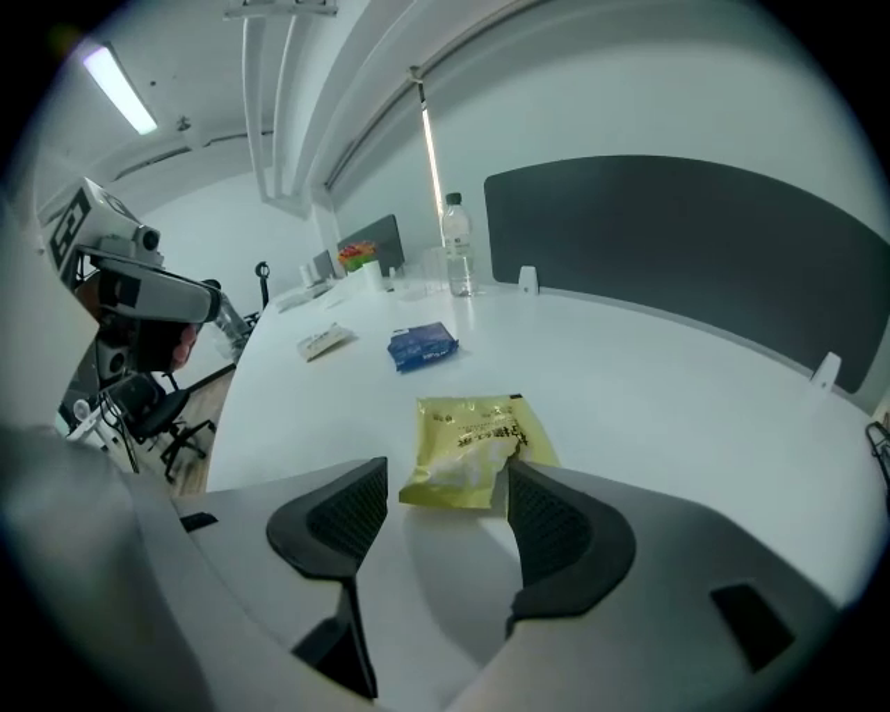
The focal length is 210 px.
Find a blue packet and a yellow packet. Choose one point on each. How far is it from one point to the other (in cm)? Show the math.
Blue packet: pixel (415, 346), depth ≈ 25.8 cm
Yellow packet: pixel (467, 438), depth ≈ 11.6 cm
Difference in the image plane ≈ 8.0 cm
Depth difference = 25.8 - 11.6 = 14.2 cm
Distance = √(difference in the image plane² + depth difference²) = √(8.0² + 14.2²) = 16.3 cm
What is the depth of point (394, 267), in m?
0.79
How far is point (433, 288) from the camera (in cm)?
52.2
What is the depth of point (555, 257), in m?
0.35
